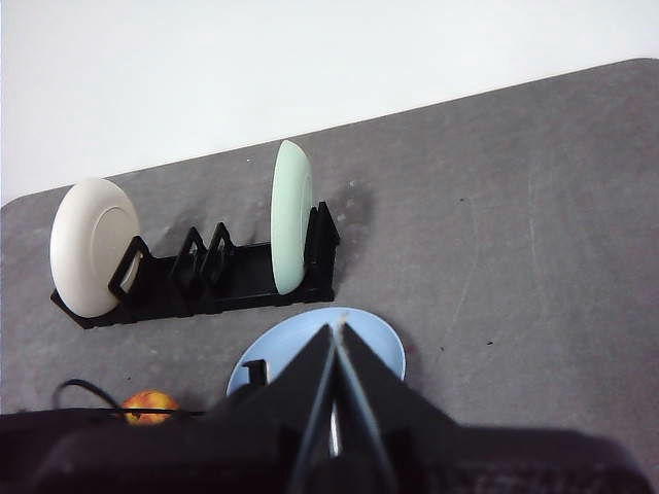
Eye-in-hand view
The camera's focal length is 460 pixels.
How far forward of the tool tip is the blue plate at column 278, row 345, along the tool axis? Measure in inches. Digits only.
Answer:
14.5
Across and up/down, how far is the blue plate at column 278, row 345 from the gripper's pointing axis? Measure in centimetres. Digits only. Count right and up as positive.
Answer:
-7.1, -24.6
